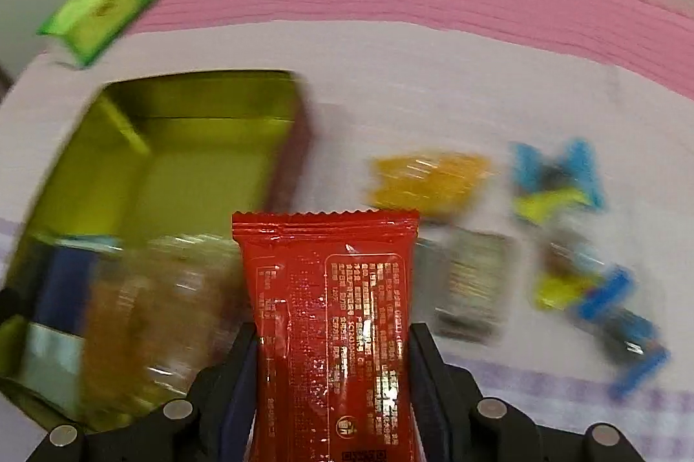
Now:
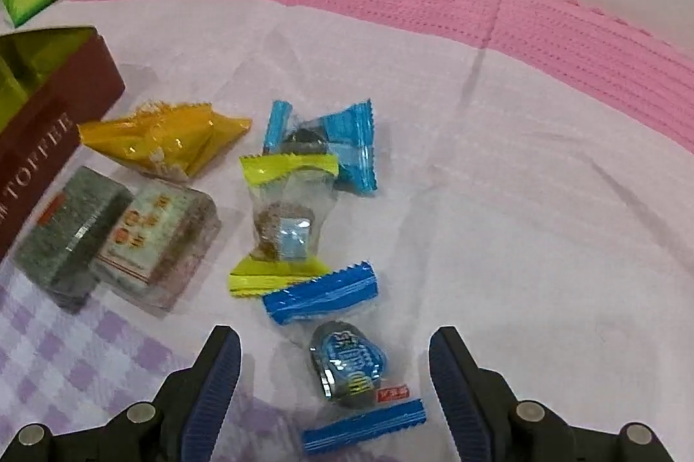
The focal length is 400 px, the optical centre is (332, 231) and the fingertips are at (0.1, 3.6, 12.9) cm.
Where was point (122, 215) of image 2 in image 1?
[444, 267]
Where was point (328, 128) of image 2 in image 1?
[570, 167]
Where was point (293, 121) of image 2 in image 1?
[541, 163]
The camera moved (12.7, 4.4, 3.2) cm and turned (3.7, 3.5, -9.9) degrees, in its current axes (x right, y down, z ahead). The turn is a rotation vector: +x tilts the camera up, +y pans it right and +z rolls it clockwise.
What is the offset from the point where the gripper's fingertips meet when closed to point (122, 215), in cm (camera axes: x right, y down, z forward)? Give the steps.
In image 1: (444, 267)
Lens distortion: too large to triangulate
Depth: about 16.0 cm
Right of the camera: about -9.3 cm
Down from the camera: about -0.7 cm
From the fingertips = (right, down, depth) - fingertips = (-9.3, -0.7, 16.0) - (0.1, 3.6, 12.9) = (-9.4, -4.3, 3.1) cm
Between the fingers? no
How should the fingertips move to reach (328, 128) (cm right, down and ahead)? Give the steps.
In image 1: (570, 167)
Lens distortion: too large to triangulate
Depth: about 17.2 cm
Right of the camera = (x - centre x) * depth / focal length = (328 - 332) * 17.2 / 400 = -0.2 cm
Down from the camera = (y - centre y) * depth / focal length = (128 - 231) * 17.2 / 400 = -4.4 cm
From the fingertips = (right, down, depth) - fingertips = (-0.2, -4.4, 17.2) - (0.1, 3.6, 12.9) = (-0.3, -8.0, 4.3) cm
Between the fingers? no
